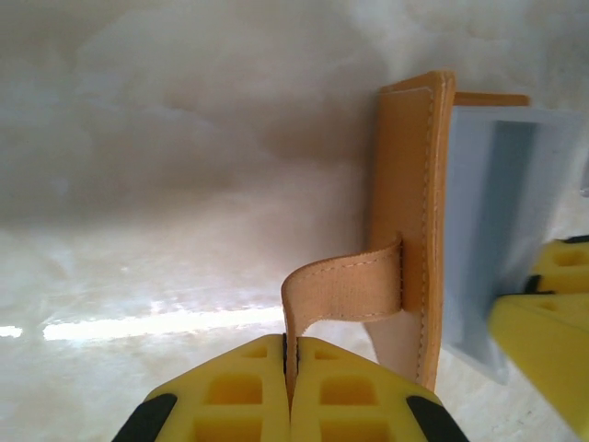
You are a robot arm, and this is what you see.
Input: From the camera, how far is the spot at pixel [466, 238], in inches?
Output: 5.0 in
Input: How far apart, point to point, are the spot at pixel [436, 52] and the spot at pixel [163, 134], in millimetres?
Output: 115 mm
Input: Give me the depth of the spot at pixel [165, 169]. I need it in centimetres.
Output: 11.6 cm
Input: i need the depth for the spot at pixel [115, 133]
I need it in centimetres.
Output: 10.6 cm
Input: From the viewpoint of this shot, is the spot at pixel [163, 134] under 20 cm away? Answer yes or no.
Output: yes
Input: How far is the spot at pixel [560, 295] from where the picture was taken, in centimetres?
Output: 11.1 cm
